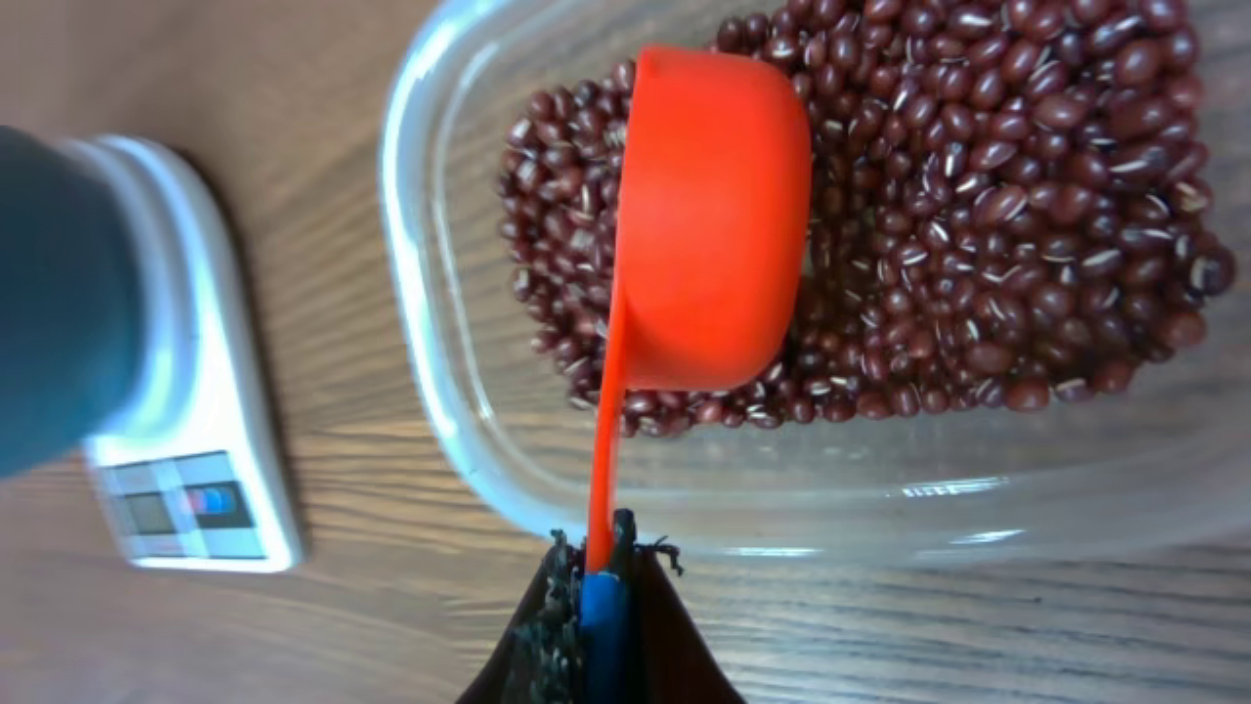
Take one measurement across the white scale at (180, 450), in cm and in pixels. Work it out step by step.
Real span ≈ 21.7 cm
Opposite edges: (111, 137), (209, 570)
Span in pixels = √((209 − 111)² + (570 − 137)²) = 444 px
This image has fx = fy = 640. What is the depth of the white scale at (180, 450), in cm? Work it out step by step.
Depth = focal length × real span ÷ span in pixels = 640 × 21.7 ÷ 444 = 31.3 cm
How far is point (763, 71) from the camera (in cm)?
10.3
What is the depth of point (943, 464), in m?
0.16
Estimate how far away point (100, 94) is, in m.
0.35
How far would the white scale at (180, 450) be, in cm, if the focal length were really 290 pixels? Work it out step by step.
Depth = focal length × real span ÷ span in pixels = 290 × 21.7 ÷ 444 = 14.2 cm
